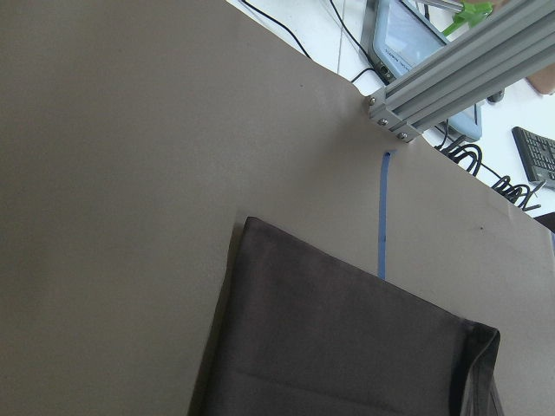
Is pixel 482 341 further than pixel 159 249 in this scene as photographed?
Yes

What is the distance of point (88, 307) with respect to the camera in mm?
229

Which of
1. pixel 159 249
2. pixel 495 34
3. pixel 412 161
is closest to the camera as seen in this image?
pixel 159 249

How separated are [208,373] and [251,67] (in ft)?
0.85

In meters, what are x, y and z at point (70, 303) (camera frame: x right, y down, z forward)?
(-0.115, 0.052, 0.224)

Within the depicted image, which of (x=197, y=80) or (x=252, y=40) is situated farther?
(x=252, y=40)

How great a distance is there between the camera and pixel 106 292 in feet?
0.78

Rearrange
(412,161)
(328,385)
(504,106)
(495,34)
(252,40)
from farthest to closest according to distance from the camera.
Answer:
1. (504,106)
2. (412,161)
3. (252,40)
4. (495,34)
5. (328,385)

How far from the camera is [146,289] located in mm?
251

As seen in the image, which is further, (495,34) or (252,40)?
(252,40)

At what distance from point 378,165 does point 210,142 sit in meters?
0.20

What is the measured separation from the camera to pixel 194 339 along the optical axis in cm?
25.9

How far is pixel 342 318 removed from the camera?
33.6 centimetres

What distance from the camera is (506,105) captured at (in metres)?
1.02

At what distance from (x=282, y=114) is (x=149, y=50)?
4.93 inches

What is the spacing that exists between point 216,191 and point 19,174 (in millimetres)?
126

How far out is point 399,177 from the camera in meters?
0.45

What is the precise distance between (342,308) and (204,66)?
0.23 meters

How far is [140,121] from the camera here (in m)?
0.28

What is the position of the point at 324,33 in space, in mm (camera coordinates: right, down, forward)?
(75, -283, 644)

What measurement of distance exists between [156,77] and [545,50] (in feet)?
1.07

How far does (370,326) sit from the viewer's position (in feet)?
1.16

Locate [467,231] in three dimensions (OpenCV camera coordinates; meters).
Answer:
(0.236, 0.027, 0.502)
